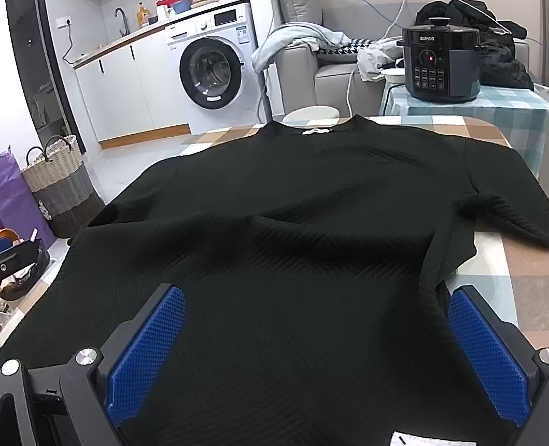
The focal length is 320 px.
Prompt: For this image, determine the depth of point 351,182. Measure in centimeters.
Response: About 42.0 cm from the camera.

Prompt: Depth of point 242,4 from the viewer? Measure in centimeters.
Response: The camera is 179.1 cm from point 242,4.

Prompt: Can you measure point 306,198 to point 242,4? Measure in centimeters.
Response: About 203.0 cm apart.

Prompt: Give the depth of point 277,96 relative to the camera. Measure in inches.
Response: It's 80.8 in away.

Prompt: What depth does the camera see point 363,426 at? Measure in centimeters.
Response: Depth: 17.9 cm.

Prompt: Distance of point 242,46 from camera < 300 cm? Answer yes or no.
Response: yes

